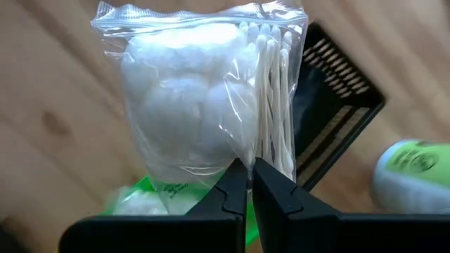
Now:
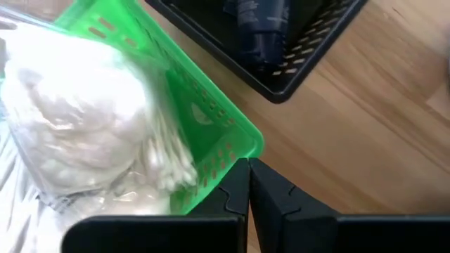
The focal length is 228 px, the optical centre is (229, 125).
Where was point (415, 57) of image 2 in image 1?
[350, 164]
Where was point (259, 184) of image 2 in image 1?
on the gripper
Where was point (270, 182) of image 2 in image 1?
on the gripper
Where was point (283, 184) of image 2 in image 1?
on the gripper
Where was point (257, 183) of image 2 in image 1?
on the gripper
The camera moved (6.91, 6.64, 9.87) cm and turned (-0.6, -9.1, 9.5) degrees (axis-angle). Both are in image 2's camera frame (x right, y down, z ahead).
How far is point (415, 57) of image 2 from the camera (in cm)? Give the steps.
Same point in image 1: (350, 164)
Lens distortion: small
With the camera's turn undone = (350, 164) rotated by (0.6, 9.1, -9.5) degrees = (406, 140)
Disparity in y = 140 - 57 = 83 px
Pixels from centre = 140 - 125 = 15 px
Depth = (focal length * move down - pixels from centre * move ahead) / disparity = (228 * 6.64 - 15 * 9.87) / 83 = (1513.92 - 148.05) / 83 = 1365.87 / 83 = 16.5 cm
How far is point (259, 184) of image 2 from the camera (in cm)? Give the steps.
Same point in image 1: it moves with the camera, so can't triangulate
Depth ~ 8.0 cm
